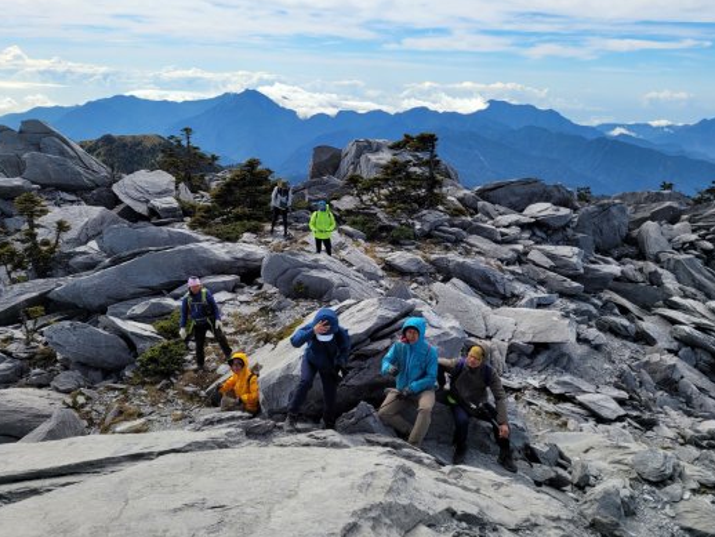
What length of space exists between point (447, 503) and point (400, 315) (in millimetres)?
6617

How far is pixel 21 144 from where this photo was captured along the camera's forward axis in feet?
153

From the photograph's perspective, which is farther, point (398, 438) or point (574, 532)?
point (398, 438)

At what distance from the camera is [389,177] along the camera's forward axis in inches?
1542

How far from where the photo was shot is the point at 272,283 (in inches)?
891

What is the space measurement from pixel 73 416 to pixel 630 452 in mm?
15010

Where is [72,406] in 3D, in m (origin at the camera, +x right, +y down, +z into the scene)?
(-8.93, 4.32, 15.37)

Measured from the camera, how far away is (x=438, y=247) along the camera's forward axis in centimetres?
3260

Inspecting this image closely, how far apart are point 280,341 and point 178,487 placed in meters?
8.92

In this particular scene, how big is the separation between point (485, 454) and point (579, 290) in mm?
19704

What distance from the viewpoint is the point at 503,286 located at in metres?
26.1

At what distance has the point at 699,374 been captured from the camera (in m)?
24.8

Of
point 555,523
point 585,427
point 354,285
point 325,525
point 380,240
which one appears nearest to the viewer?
point 325,525

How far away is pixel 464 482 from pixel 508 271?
21731 millimetres

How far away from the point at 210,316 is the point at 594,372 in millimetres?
15615

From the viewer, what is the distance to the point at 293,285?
21.6m

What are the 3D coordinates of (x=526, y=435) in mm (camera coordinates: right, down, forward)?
(4351, 4300, 13035)

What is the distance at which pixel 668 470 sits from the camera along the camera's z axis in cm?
1252

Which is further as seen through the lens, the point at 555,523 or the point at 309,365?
the point at 309,365

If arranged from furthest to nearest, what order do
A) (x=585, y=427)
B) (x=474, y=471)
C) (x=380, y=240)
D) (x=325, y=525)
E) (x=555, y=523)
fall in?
(x=380, y=240), (x=585, y=427), (x=474, y=471), (x=555, y=523), (x=325, y=525)

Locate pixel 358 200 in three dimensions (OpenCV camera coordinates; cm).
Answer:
(4, -591, 4320)

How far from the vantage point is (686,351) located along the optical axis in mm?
26423

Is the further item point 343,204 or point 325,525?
point 343,204
